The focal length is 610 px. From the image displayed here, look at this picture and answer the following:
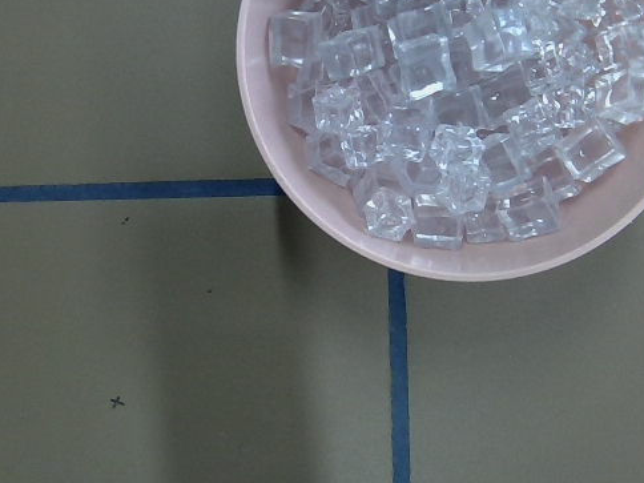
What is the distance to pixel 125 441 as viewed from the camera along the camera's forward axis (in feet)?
1.23

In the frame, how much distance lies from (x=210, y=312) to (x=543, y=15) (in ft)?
0.79

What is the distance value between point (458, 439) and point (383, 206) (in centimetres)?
15.2

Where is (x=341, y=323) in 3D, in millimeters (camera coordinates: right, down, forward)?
(11, 48, 363)

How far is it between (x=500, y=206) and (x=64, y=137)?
10.13 inches

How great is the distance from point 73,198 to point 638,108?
31.4cm

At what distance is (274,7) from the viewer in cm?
28.7

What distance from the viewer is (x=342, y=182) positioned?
311 mm

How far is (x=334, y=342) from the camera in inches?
14.30

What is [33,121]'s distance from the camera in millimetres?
374

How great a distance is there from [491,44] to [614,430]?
0.754 feet

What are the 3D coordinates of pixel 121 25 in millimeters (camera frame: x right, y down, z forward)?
(-120, -130, 368)

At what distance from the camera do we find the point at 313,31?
0.30 metres

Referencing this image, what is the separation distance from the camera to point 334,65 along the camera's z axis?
0.30m

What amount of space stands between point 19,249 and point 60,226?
0.094ft

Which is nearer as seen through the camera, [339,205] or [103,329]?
[339,205]

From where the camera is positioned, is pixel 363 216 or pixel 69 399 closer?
pixel 363 216

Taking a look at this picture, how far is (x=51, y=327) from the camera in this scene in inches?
14.79

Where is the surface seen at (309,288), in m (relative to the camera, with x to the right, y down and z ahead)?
(-0.007, 0.027, 0.364)

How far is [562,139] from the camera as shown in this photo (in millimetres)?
296

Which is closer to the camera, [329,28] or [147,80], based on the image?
[329,28]
